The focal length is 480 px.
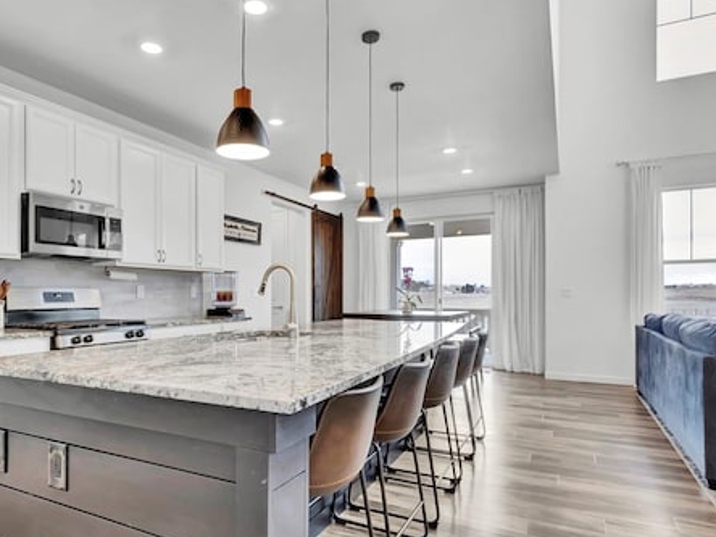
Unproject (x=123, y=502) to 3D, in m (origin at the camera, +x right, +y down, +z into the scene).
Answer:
(-0.61, 0.61, 1.18)

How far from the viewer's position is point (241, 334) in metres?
2.53

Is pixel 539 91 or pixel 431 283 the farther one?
pixel 431 283

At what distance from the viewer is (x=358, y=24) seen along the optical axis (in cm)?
270

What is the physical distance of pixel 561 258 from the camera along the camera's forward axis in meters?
6.47

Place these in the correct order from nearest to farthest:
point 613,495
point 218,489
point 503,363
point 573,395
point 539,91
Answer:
point 218,489 < point 613,495 < point 539,91 < point 573,395 < point 503,363

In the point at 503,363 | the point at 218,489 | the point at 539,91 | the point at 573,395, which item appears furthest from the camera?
the point at 503,363

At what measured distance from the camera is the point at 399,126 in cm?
439

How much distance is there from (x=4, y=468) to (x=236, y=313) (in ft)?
11.4

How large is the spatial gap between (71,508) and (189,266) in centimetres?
319

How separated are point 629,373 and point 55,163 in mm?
6400

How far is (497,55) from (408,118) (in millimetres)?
1110

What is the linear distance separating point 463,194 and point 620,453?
4.54m

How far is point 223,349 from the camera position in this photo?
73.8 inches

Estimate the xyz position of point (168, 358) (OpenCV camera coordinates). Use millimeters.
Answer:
(-626, 297, 1529)

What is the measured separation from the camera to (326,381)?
1190 millimetres

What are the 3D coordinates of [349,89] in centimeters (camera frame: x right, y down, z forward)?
(-8, -129, 352)

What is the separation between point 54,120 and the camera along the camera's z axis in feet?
10.1

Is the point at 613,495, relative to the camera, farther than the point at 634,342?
No

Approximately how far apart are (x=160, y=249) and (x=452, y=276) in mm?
4697

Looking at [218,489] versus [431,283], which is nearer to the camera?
[218,489]

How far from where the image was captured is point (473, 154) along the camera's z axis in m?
5.40

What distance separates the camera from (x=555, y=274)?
21.4 feet
